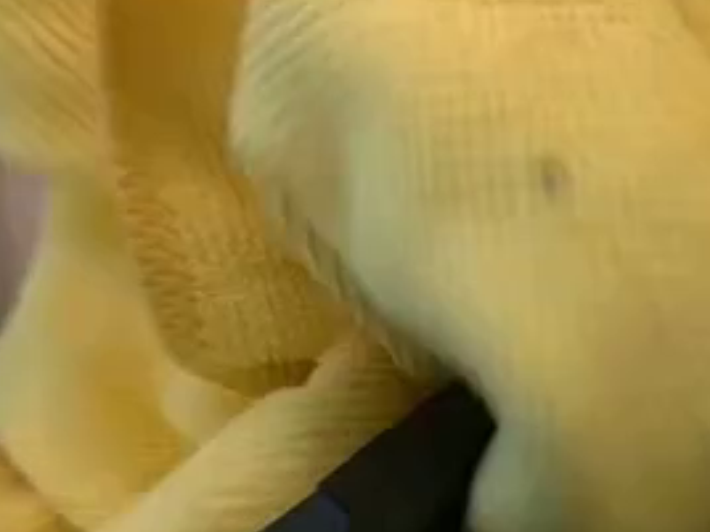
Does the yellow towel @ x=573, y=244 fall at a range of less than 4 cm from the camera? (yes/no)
no
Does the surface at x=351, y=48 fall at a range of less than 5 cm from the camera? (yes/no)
no
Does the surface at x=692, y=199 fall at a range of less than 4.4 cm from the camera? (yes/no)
no
